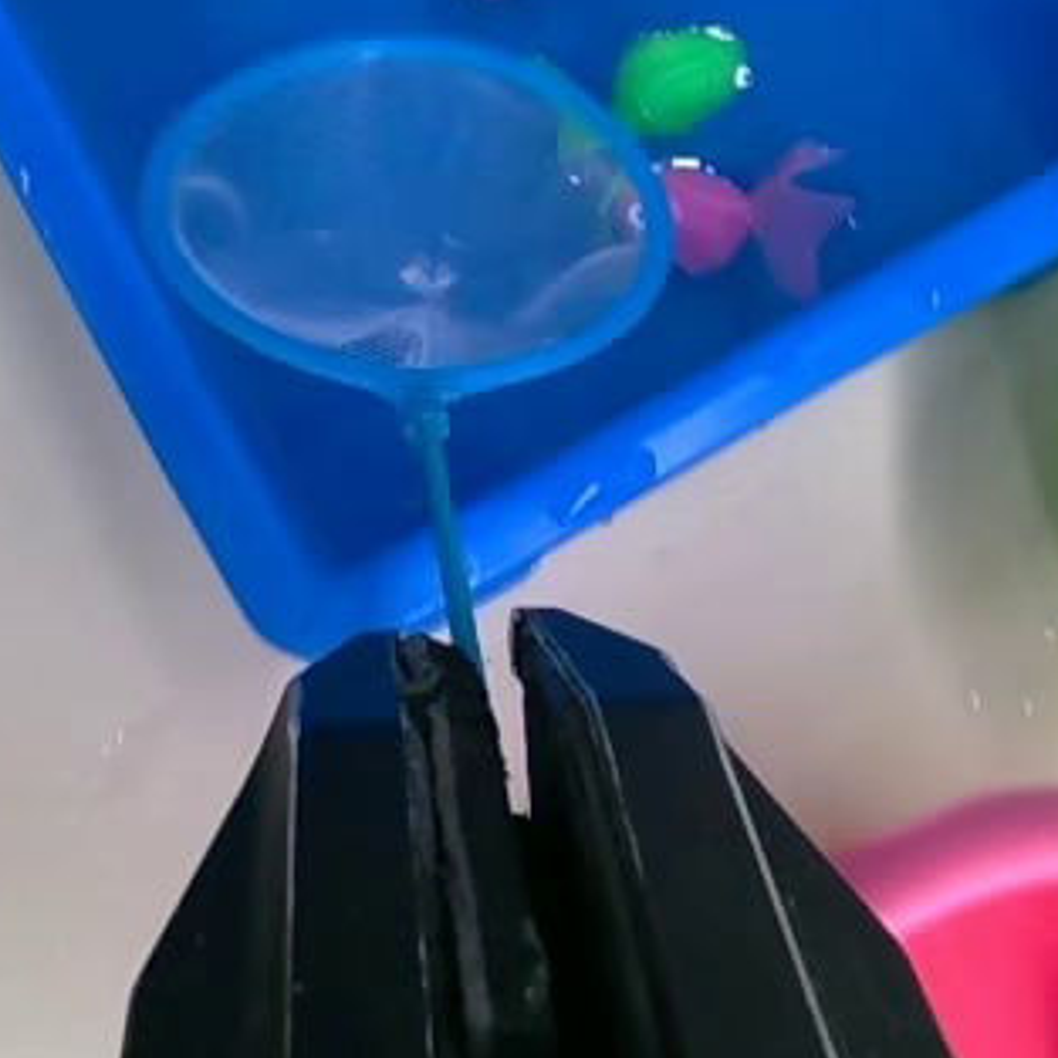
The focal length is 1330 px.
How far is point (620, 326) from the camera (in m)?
0.171
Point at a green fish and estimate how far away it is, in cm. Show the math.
Location: (677, 79)
Edges: (616, 81), (752, 81)
Apparent span = 752 − 616 = 136 px
Actual span ≈ 2.6 cm
Distance = focal length × actual span / apparent span = 1330 × 2.6 / 136 = 25.4 cm
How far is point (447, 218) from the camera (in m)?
0.187
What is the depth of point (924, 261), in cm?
18.5
